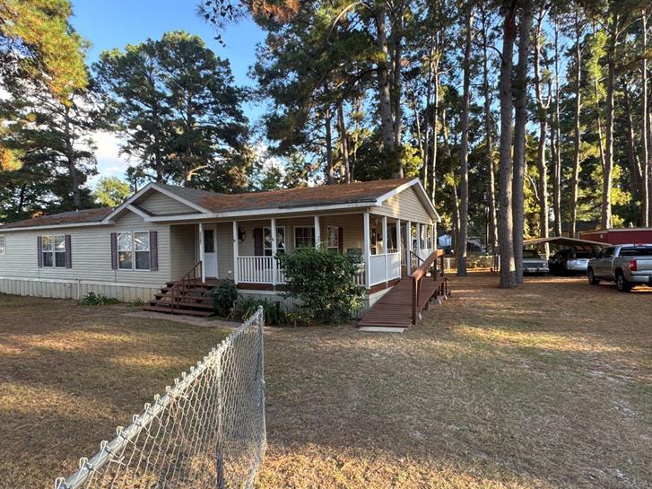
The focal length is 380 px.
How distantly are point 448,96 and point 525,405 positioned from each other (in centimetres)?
1978

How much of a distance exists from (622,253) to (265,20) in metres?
13.9

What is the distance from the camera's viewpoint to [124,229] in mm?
14002

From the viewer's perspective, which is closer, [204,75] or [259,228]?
[259,228]

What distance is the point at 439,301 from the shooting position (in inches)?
470

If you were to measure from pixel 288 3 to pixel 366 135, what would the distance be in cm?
2179

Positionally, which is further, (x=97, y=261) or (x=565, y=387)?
(x=97, y=261)

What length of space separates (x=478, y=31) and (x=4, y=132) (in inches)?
1049

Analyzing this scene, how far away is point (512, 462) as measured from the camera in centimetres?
309

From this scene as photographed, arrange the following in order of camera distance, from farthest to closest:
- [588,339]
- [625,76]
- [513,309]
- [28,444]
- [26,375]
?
[625,76], [513,309], [588,339], [26,375], [28,444]

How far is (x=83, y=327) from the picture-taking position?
899cm

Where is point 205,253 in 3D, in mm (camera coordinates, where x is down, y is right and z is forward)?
(323, -4291, 13447)

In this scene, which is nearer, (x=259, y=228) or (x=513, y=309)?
(x=513, y=309)

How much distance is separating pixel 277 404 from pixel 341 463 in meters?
1.43

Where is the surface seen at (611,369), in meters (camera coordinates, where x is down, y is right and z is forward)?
(1.79, 4.09, 5.45)

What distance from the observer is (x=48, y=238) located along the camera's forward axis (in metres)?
16.2

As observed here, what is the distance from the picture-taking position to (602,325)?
8183 mm

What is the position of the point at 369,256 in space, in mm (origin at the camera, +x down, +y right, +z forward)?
(304, 1134, 9782)

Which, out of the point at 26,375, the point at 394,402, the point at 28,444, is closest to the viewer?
the point at 28,444

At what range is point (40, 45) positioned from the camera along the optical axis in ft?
30.7

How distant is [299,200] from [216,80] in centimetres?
2178

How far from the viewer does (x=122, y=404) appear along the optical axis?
4330 mm

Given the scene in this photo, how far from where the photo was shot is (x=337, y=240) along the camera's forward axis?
13.2 meters
